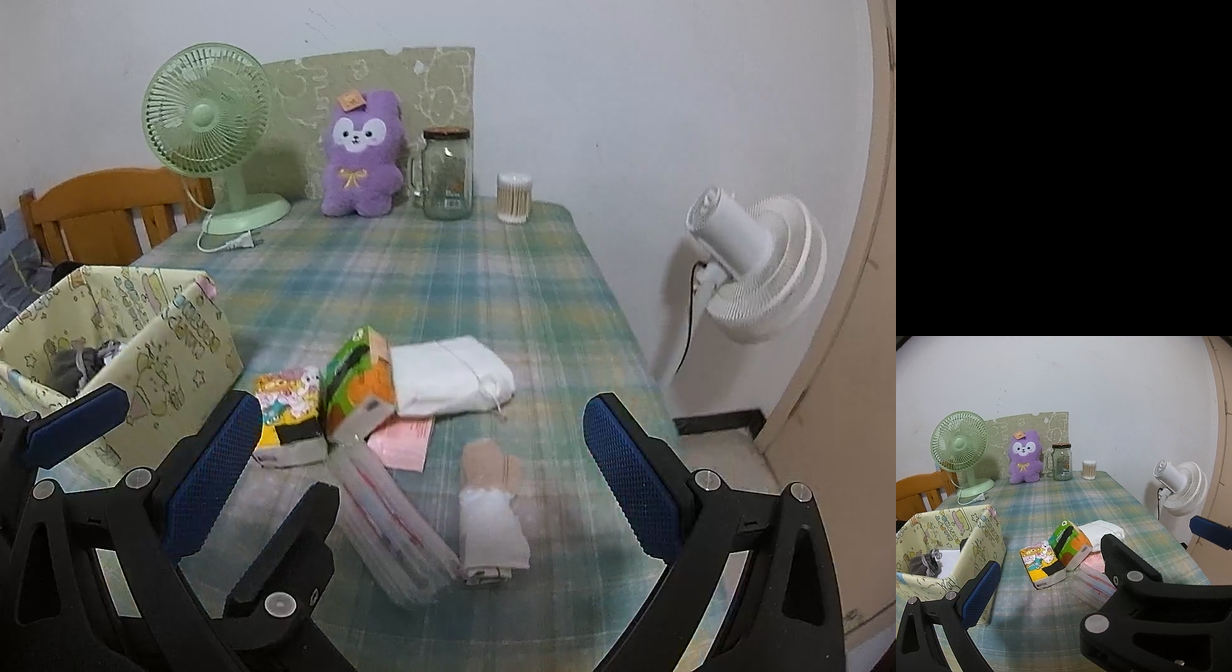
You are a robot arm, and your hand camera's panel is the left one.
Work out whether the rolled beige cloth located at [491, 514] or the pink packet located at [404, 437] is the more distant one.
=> It's the pink packet.
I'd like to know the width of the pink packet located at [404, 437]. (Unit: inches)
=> About 1.6 inches across.
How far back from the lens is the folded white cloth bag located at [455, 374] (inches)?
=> Its depth is about 10.3 inches.
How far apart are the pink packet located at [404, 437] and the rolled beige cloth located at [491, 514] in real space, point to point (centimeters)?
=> Around 8.1 centimeters.
